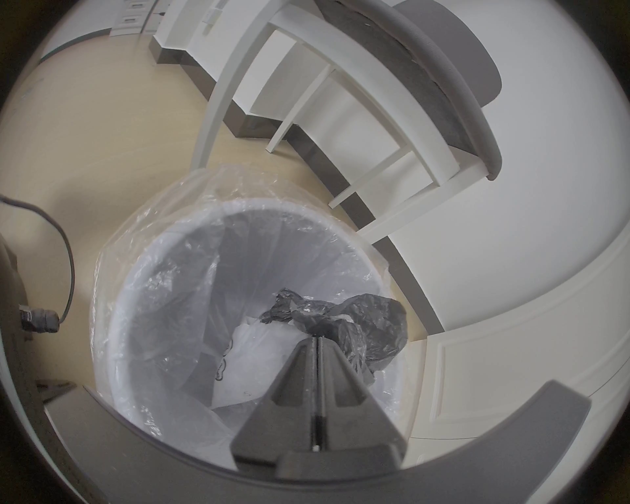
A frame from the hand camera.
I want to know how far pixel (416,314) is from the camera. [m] 0.812 m
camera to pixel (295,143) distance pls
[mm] 694 mm
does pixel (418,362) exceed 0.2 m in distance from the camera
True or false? true
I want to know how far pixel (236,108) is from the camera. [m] 0.436 m
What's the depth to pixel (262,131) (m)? 0.550 m
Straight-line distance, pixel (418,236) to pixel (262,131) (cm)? 75.7 cm
